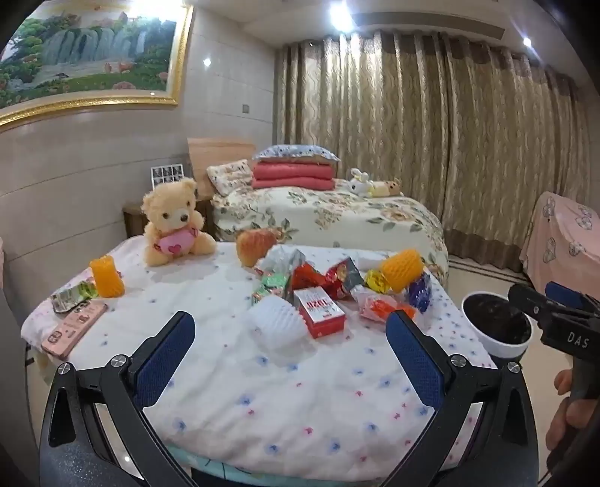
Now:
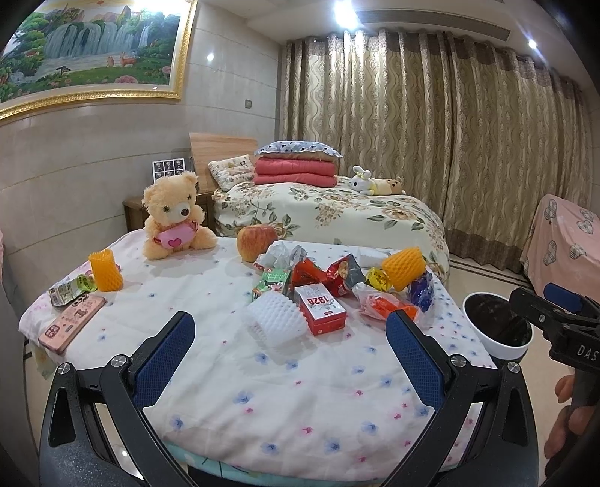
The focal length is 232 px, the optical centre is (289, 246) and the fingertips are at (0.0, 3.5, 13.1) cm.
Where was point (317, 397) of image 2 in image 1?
[317, 398]
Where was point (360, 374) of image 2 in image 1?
[360, 375]
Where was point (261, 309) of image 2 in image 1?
[261, 313]
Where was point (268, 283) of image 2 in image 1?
[268, 287]
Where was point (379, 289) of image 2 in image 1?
[377, 291]
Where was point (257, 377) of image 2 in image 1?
[258, 379]
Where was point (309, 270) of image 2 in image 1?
[307, 274]
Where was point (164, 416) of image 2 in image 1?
[167, 418]
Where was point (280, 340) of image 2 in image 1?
[281, 343]
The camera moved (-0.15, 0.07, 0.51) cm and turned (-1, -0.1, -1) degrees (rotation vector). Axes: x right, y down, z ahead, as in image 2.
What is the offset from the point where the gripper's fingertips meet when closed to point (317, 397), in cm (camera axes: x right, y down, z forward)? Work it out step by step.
Same point in image 1: (317, 398)
Lens distortion: too large to triangulate
Depth ≈ 20.2 cm
Right of the camera ≈ 2.9 cm
Down from the camera ≈ 15.6 cm
Offset = (right, down, depth) - fingertips = (2.9, 15.6, 20.2) - (0.0, 3.5, 13.1) = (2.9, 12.1, 7.1) cm
Between the fingers? no
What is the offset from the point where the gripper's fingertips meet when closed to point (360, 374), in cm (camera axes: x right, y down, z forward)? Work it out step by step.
Same point in image 1: (360, 375)
Lens distortion: too large to triangulate
Depth ≈ 22.8 cm
Right of the camera ≈ 8.3 cm
Down from the camera ≈ 14.8 cm
Offset = (right, down, depth) - fingertips = (8.3, 14.8, 22.8) - (0.0, 3.5, 13.1) = (8.3, 11.3, 9.7) cm
Between the fingers? no
